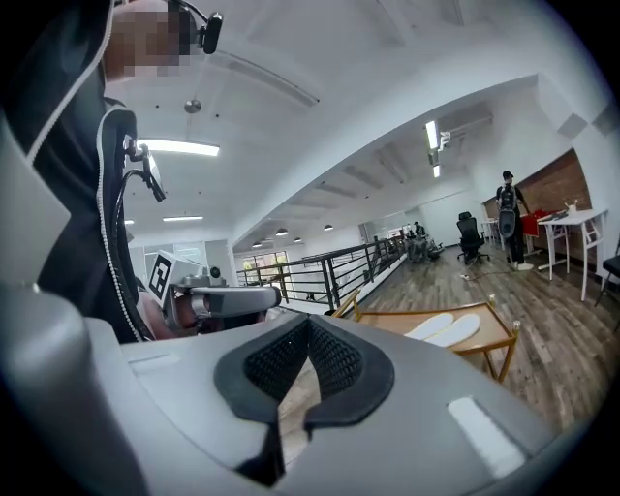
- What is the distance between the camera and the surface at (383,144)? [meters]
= 1.466
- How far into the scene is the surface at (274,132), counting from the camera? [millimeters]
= 2469
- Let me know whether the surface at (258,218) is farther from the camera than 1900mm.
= Yes.
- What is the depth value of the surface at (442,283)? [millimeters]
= 2090
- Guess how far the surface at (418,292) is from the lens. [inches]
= 84.4
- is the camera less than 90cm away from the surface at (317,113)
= No.
